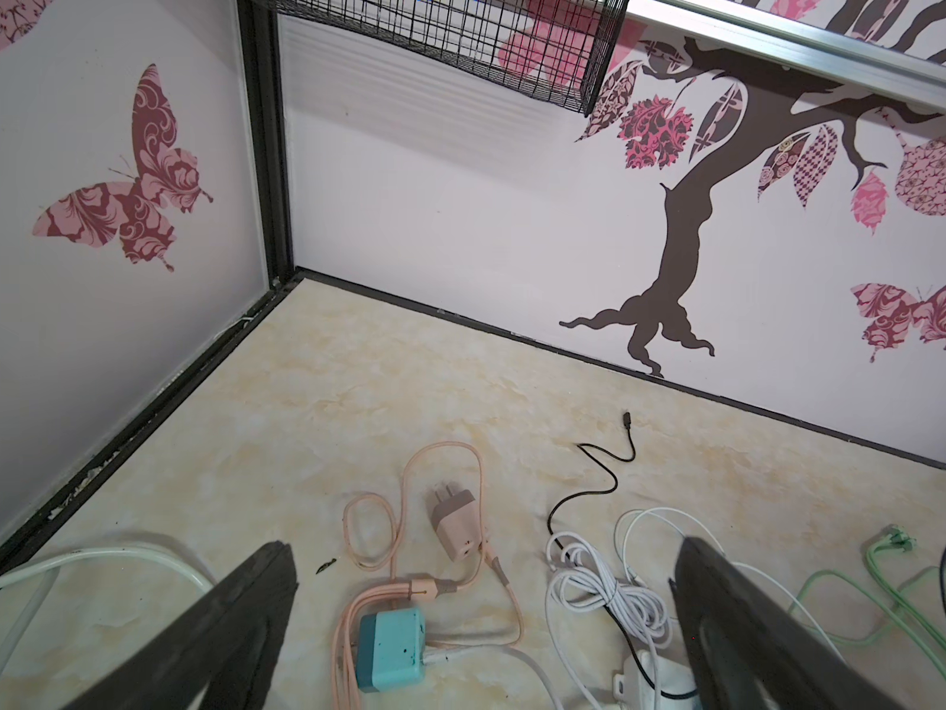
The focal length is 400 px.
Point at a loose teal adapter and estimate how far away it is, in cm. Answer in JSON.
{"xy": [389, 639], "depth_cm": 29.0}
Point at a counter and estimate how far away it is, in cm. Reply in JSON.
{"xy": [336, 400], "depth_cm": 46.4}
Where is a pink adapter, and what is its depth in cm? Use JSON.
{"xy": [454, 522], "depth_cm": 36.5}
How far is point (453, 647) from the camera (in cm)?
31.5
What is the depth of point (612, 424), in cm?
54.0
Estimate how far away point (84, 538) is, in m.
0.31
